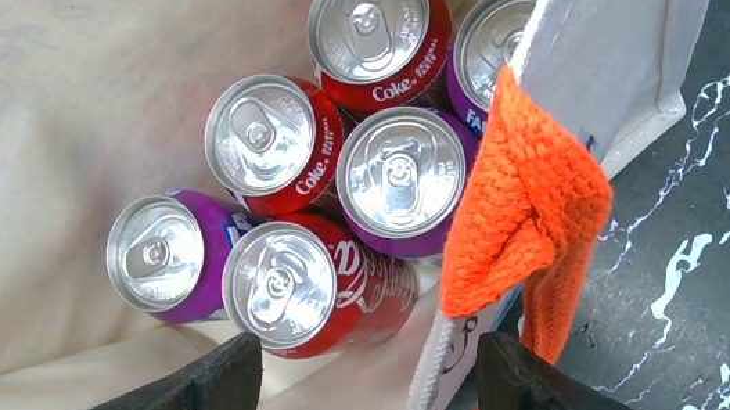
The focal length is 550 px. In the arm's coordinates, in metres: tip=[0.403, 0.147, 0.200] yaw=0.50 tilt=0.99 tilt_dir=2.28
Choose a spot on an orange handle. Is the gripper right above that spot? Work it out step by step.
Orange handle: at (522, 220)
Going straight down, the gripper lands at: (468, 333)
Offset right in the picture ≈ 0.045 m
Offset up in the picture ≈ 0.019 m
Picture right, in the arm's axes = (cos(yaw), sin(yaw)) = (cos(0.50), sin(0.50)) = (0.878, 0.479)
Picture up, in the arm's axes = (-sin(yaw), cos(yaw)) = (-0.479, 0.878)
Move = offset right × picture right + offset up × picture up = 0.045 × (0.878, 0.479) + 0.019 × (-0.479, 0.878) = (0.030, 0.038) m
Target = tip + move = (0.403, 0.147) + (0.030, 0.038) = (0.433, 0.185) m
Length of the move = √(0.030² + 0.038²) = 0.048 m
Lined up (within 0.02 m)? 0.048 ≥ 0.02, so no
